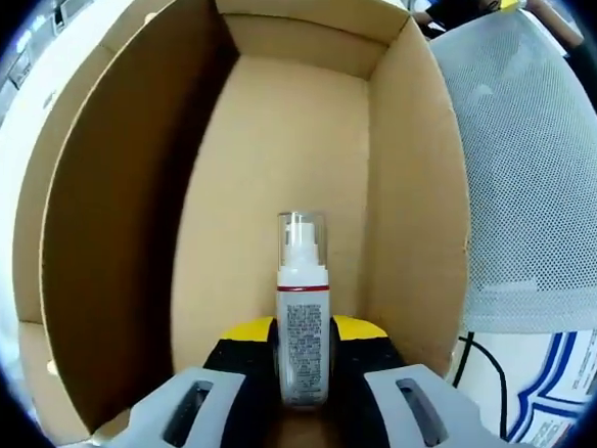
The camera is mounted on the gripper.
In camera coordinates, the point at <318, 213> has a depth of 145 millimeters.
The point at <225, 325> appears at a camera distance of 124 millimeters.
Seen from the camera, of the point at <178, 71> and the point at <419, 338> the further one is the point at <178, 71>.
